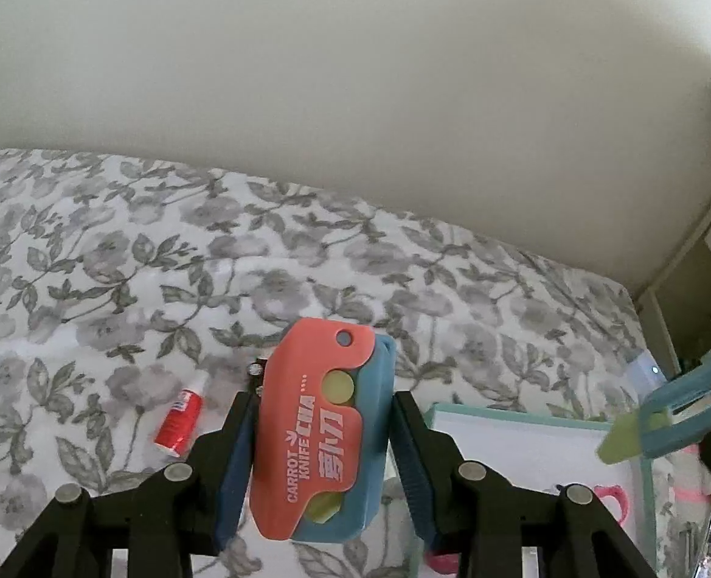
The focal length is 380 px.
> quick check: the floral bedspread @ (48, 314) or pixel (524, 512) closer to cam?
Pixel (524, 512).
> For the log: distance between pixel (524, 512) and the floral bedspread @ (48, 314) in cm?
About 41.4 centimetres.
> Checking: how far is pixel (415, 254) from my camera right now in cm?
About 45.0 centimetres.
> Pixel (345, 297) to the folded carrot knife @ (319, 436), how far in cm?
About 26.4 centimetres.
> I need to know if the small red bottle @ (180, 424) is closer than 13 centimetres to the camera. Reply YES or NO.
NO.
